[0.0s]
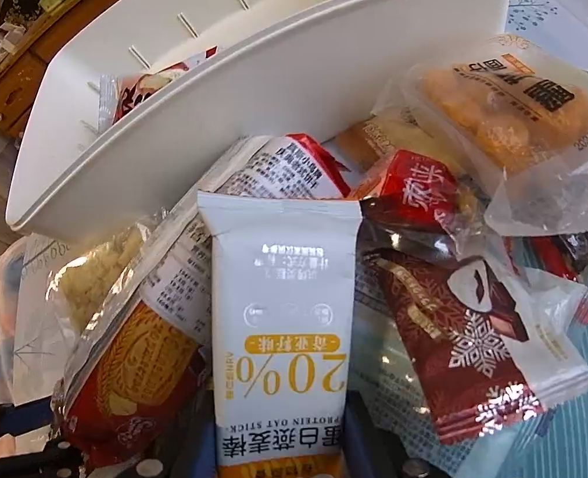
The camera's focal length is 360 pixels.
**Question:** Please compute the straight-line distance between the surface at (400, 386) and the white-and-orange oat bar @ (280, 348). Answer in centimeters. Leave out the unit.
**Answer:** 4.5

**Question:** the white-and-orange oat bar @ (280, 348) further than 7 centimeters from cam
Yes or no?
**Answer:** yes

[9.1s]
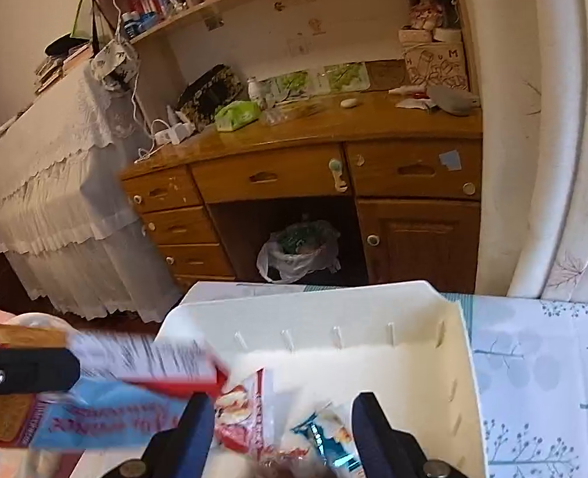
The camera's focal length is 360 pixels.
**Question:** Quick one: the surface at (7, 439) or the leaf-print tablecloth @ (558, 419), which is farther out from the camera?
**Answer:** leaf-print tablecloth @ (558, 419)

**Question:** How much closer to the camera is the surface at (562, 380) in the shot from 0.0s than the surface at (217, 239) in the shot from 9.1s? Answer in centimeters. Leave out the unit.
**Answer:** 113.5

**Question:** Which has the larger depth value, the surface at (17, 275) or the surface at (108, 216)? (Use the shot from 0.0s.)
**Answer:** surface at (17, 275)

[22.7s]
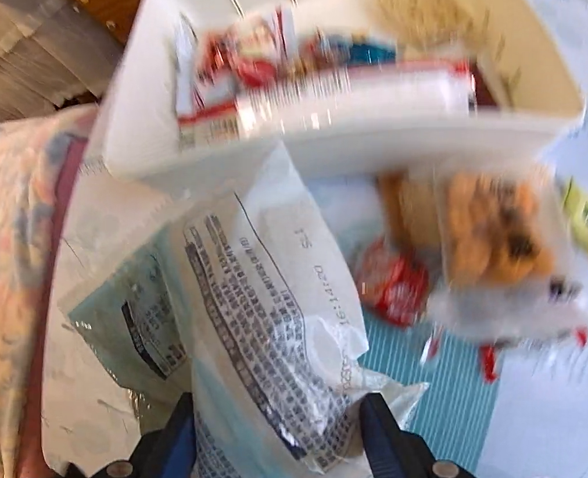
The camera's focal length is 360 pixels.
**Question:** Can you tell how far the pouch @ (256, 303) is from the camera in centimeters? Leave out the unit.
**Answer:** 10.2

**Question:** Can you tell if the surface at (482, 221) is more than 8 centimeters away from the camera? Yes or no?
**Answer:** yes

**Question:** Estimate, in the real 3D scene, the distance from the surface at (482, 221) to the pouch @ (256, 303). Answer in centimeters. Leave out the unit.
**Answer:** 14.6

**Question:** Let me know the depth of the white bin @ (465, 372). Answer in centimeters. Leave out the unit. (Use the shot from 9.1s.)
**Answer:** 25.0

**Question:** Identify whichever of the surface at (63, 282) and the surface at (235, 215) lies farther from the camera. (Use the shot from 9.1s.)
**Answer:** surface at (63, 282)

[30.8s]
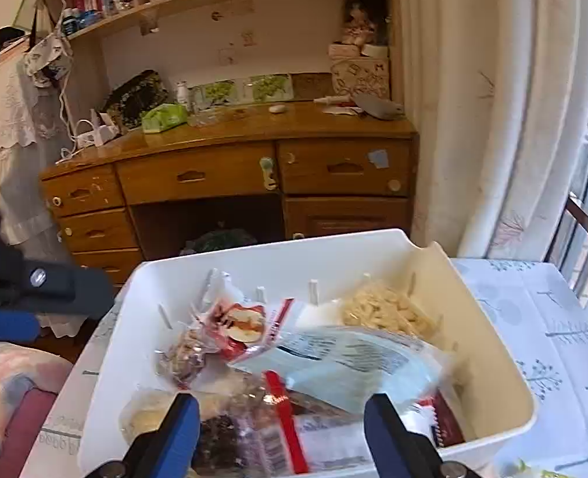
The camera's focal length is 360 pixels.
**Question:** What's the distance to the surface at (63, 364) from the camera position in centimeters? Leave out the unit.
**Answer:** 56.3

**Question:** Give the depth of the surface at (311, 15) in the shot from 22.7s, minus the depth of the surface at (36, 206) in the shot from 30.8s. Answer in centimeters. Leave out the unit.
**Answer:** -76.5

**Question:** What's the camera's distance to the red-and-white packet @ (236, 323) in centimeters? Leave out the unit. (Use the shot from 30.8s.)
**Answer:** 32.6

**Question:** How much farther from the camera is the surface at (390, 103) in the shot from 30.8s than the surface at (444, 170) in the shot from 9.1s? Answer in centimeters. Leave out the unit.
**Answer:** 17.5

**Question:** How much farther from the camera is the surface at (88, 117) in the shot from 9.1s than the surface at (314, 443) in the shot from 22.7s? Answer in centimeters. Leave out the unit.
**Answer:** 107.0

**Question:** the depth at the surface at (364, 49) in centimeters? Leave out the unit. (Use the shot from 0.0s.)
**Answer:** 14.8

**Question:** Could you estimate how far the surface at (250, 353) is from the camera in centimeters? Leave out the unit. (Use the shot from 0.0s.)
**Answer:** 9.4

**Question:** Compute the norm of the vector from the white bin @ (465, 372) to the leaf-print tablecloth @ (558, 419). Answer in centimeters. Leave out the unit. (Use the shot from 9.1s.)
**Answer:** 13.7

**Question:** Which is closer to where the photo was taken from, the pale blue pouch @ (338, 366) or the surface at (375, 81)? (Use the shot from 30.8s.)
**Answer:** pale blue pouch @ (338, 366)

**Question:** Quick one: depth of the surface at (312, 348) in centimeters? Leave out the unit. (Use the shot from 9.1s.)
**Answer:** 40.1

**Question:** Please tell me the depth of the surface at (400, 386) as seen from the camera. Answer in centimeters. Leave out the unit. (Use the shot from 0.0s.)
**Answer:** 10.7

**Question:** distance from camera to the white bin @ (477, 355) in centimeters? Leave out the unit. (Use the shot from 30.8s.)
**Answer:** 26.3

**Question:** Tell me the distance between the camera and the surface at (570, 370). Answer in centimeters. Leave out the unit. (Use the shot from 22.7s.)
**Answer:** 18.5

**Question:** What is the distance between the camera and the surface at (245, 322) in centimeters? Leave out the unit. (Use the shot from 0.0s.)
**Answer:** 9.5

